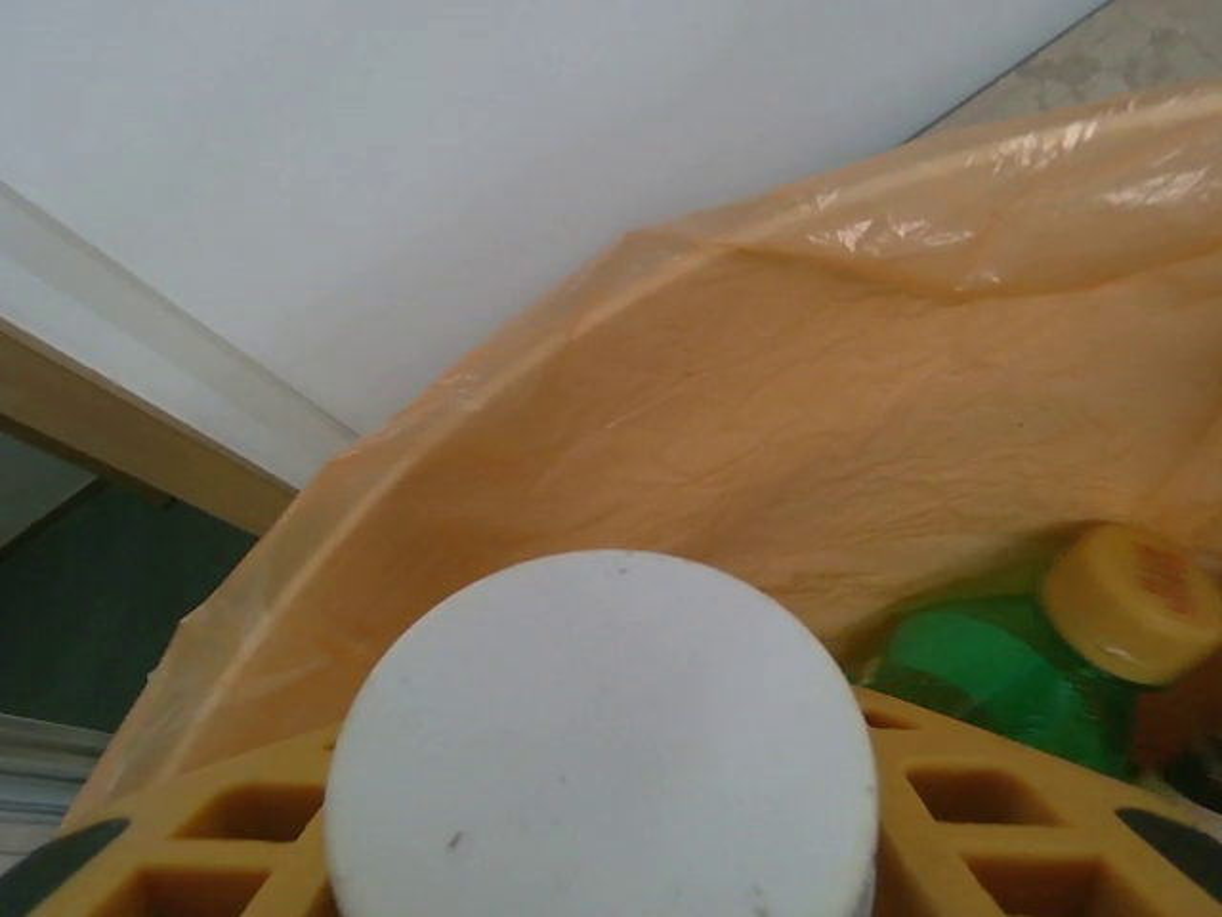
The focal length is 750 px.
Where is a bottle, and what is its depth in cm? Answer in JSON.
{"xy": [1051, 669], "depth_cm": 15.8}
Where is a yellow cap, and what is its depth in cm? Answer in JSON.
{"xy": [1131, 602], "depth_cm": 14.8}
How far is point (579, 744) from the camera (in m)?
0.061
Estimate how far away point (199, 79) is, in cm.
34.0
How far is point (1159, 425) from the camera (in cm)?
12.9
